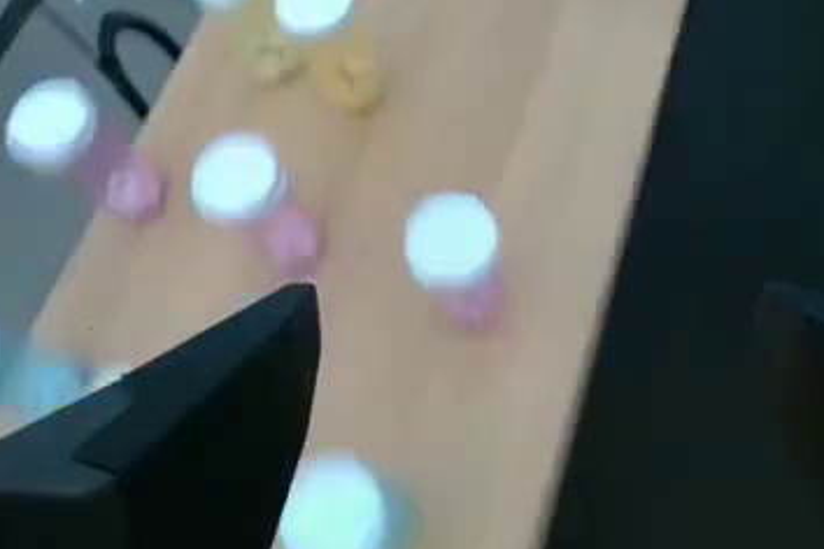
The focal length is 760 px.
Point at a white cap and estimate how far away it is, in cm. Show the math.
Pixel: (54, 117)
Edges: (31, 167), (73, 81)
Span in the image = sqrt((73 - 31)^2 + (167 - 81)^2) = 96 px
True span ≈ 3.0 cm
Distance = focal length * true span / span in the image = 760 * 3.0 / 96 = 23.8 cm
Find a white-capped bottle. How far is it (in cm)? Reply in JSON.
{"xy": [322, 31], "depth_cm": 24.6}
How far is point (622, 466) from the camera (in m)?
0.374
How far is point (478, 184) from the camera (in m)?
0.285
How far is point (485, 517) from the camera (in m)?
0.237
